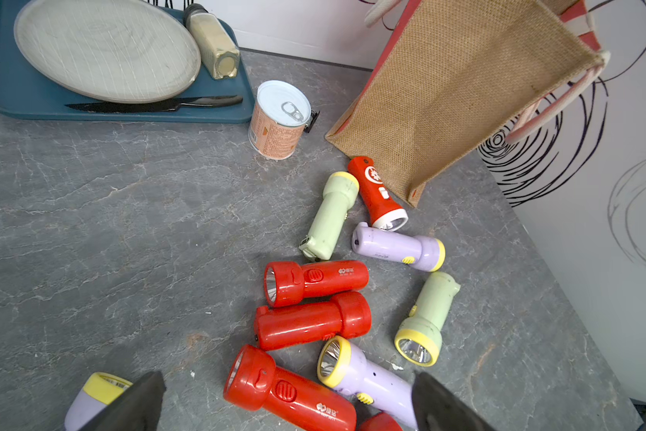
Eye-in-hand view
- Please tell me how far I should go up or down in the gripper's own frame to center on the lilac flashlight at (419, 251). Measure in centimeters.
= down: 8.7
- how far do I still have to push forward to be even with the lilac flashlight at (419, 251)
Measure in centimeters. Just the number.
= 23.5
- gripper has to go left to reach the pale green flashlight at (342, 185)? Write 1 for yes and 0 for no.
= 0
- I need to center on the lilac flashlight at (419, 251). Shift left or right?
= right
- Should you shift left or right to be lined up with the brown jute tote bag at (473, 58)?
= right
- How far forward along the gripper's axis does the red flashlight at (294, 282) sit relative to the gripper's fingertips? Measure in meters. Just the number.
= 0.151
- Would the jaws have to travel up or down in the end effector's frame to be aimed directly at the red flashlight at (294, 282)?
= down
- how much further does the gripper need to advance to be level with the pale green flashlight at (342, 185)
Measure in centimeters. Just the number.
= 26.9
